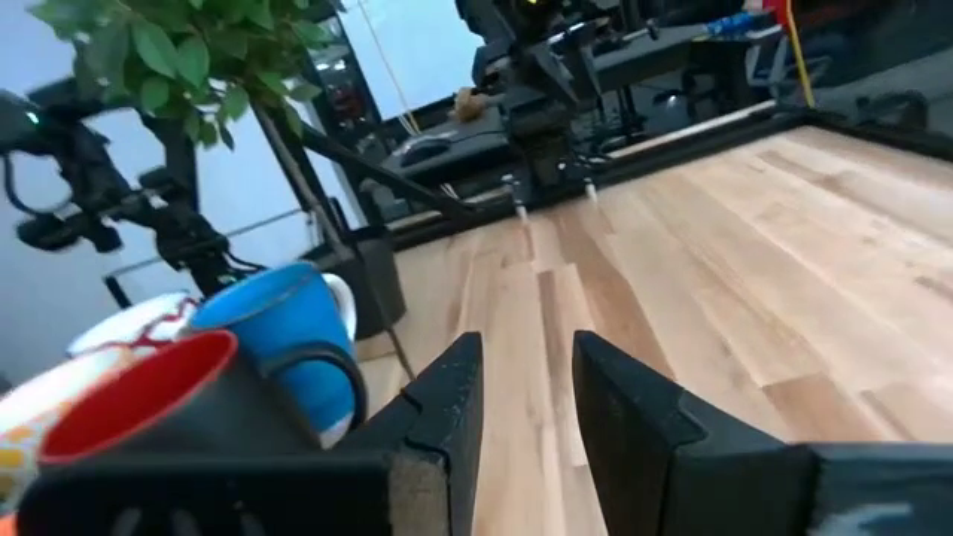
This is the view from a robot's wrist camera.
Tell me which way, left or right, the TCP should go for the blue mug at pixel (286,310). left
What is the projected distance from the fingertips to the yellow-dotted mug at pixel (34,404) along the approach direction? 0.129 m
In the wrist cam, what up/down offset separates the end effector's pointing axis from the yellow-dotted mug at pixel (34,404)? down 0.110 m
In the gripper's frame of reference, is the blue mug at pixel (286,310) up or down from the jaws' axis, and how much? down 0.071 m
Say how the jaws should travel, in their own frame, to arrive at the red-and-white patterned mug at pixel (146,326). left 0.249 m / down 0.100 m / forward 0.205 m
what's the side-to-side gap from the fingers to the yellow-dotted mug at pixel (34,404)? left 0.264 m
